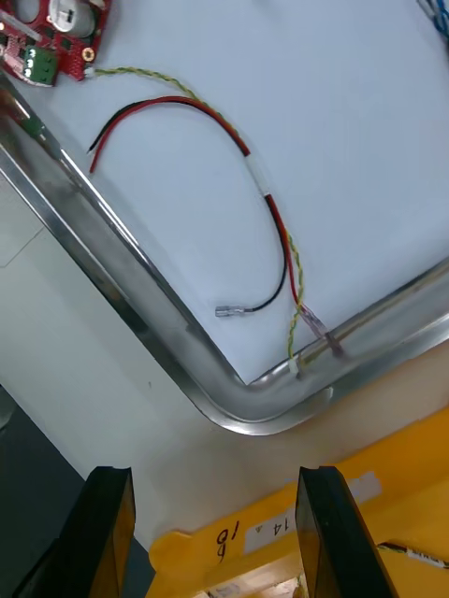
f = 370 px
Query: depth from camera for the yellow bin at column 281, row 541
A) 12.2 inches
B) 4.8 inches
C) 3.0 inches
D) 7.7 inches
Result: D) 7.7 inches
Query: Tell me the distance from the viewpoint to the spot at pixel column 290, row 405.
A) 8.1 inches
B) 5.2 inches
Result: A) 8.1 inches
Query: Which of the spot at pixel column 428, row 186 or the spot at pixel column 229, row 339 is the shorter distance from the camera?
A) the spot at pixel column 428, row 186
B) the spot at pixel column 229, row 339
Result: A) the spot at pixel column 428, row 186
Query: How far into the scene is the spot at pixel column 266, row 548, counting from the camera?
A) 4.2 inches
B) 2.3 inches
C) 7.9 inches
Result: C) 7.9 inches
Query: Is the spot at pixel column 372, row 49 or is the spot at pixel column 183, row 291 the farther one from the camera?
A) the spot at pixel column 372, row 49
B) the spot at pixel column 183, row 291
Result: B) the spot at pixel column 183, row 291
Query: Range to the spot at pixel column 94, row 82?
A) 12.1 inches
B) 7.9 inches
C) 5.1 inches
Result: B) 7.9 inches
